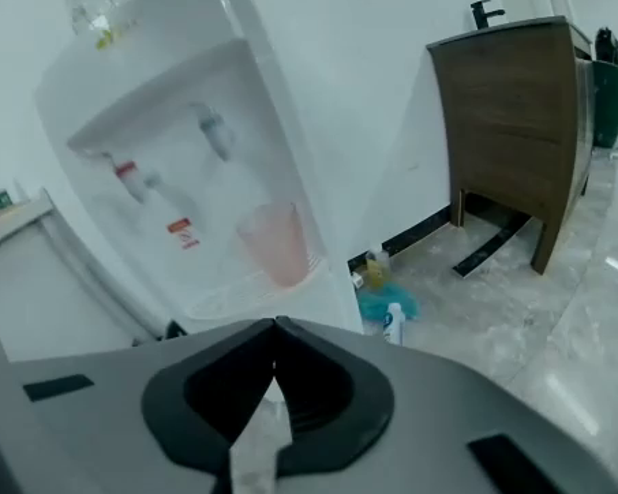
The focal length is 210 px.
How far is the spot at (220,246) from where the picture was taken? Around 28.4 cm
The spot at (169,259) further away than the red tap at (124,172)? Yes
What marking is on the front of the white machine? A small red and white label
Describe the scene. A tilted wrist-camera view shows a white water dispenser with a translucent pink cup under its taps. To the right, a few bottles and a blue plastic item lie on the shiny grey floor by the wall, near a brown cabinet with a black faucet above it. The grey and black gripper fills the bottom of the view.
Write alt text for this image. A gripper faces a white water dispenser holding a pink cup, with a brown wooden cabinet in the background.
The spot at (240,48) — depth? Around 14.1 cm
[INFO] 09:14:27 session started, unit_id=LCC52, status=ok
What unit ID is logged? LCC52
